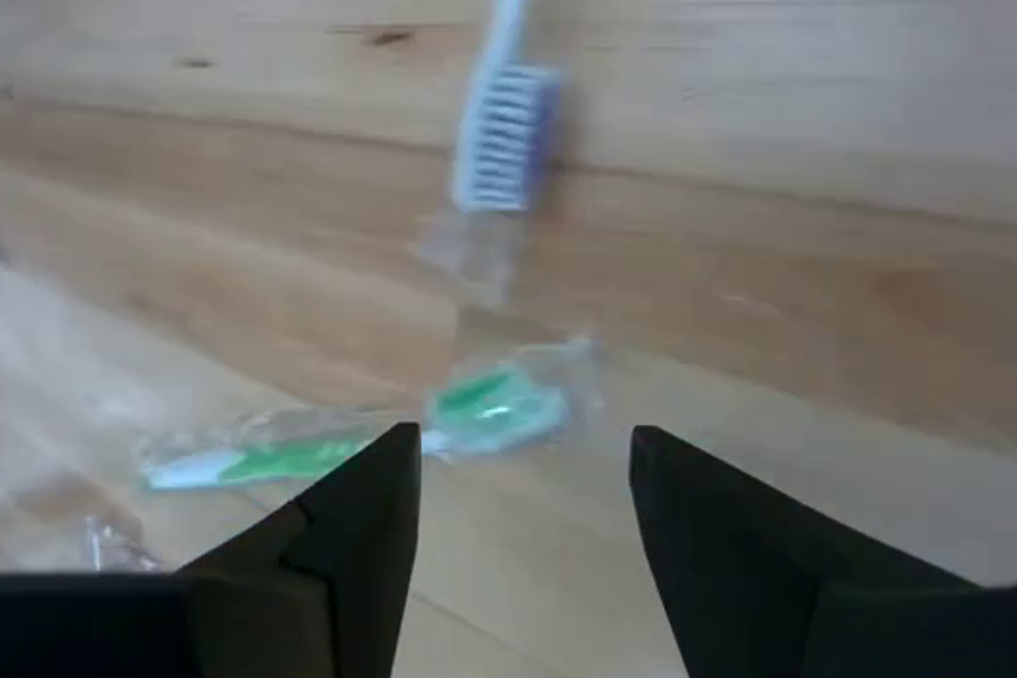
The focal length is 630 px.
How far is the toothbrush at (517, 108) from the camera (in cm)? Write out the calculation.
True size ≈ 1.8 cm
Edges: (468, 99), (553, 115)
Size in pixels = √((553 − 468)² + (115 − 99)²) = 86 px
Distance = focal length × true size ÷ size in pixels = 630 × 1.8 ÷ 86 = 13.2 cm
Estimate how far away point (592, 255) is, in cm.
12.9
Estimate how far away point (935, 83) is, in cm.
9.4
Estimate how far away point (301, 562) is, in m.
0.061
